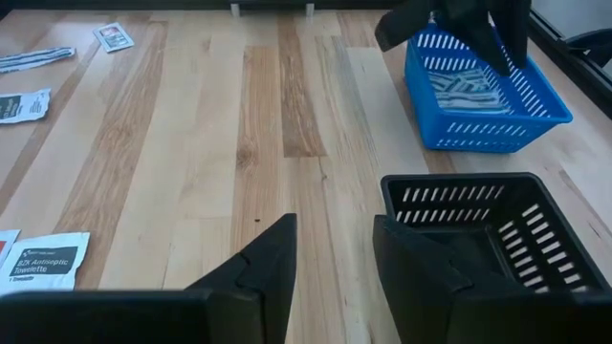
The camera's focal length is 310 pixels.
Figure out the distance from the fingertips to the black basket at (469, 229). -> Approximately 7.1 inches.
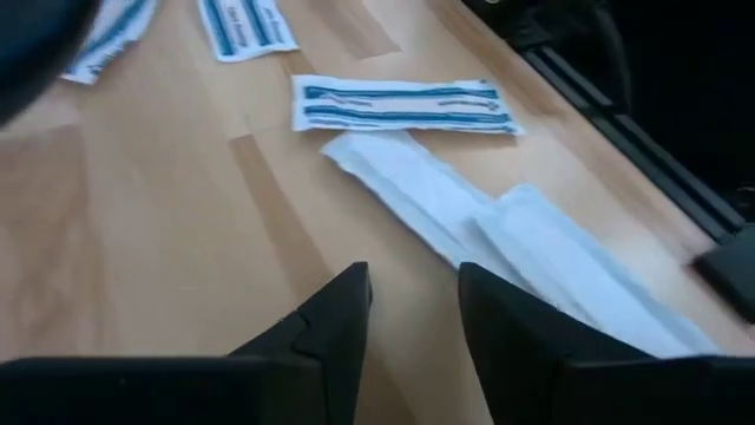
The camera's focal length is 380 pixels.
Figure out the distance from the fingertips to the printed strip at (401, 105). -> Approximately 3.0 inches.
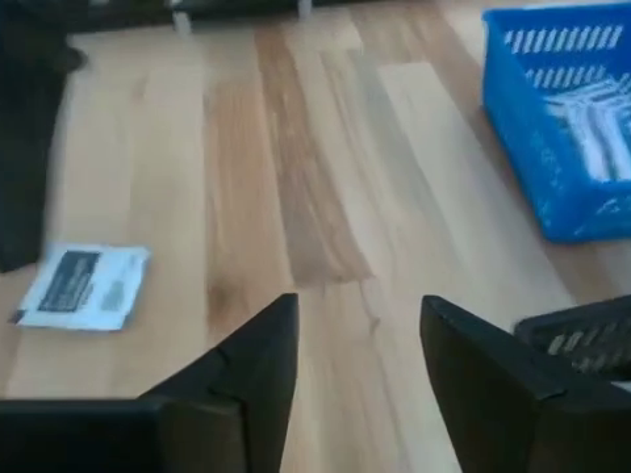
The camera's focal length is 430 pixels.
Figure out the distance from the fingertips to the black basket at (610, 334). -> Approximately 4.2 inches.
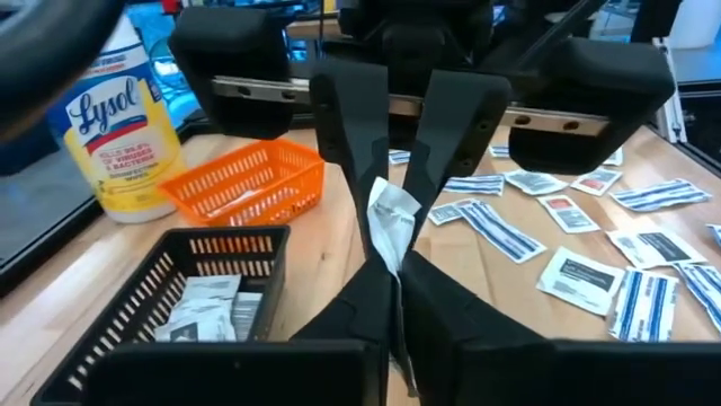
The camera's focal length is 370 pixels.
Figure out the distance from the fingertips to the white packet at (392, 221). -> Approximately 0.6 inches.
